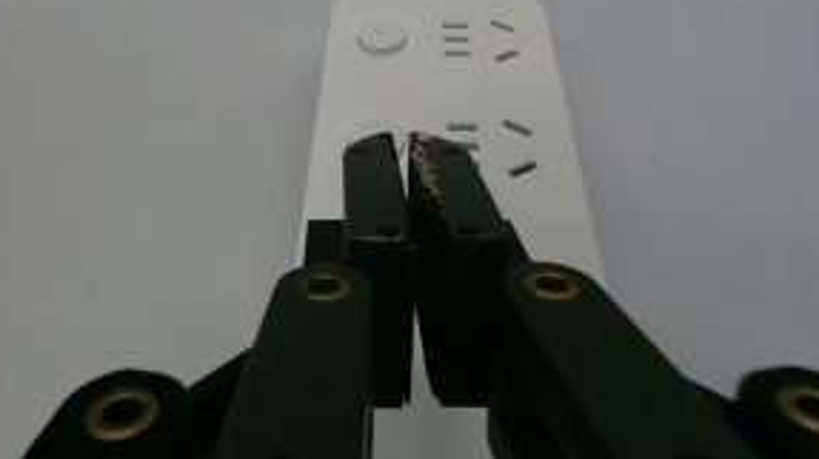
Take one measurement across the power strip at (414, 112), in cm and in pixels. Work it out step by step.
Physical size ≈ 6.6 cm
Edges: (322, 99), (573, 135)
Size in the image = sqrt((573 - 322)^2 + (135 - 99)^2) = 254 px
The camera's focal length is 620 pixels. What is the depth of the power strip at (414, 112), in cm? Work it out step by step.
Depth = focal length * physical size / size in the image = 620 * 6.6 / 254 = 16.1 cm
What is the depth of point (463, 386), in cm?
7.5
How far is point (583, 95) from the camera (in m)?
0.21
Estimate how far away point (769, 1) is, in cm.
23.8
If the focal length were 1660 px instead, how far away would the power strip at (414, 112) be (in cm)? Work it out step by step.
Depth = focal length * physical size / size in the image = 1660 * 6.6 / 254 = 43.1 cm
